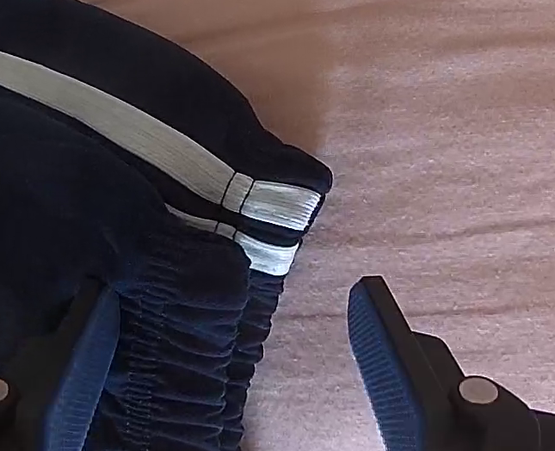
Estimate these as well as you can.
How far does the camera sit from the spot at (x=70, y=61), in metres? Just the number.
0.118
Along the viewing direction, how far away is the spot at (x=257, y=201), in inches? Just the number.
4.6
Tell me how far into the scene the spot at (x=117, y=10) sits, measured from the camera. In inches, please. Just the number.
5.8
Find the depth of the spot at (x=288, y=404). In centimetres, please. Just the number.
14.2
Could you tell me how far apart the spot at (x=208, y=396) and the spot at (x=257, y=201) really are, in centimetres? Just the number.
4.7
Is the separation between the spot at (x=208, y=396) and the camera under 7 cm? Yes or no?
no
